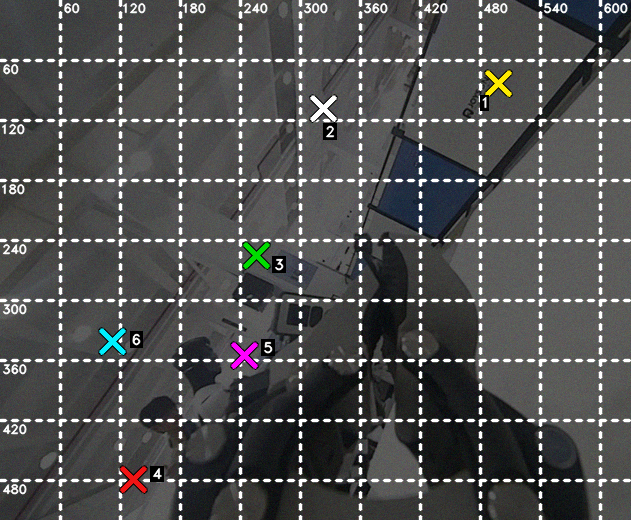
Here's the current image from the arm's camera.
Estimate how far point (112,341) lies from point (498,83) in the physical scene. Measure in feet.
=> 28.5 feet
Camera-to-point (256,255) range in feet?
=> 20.8 feet
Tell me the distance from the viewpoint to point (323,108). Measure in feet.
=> 30.6 feet
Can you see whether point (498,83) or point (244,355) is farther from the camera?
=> point (244,355)
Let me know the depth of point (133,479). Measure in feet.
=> 29.6 feet
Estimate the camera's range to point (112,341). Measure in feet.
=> 27.8 feet
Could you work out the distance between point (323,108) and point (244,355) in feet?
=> 20.8 feet
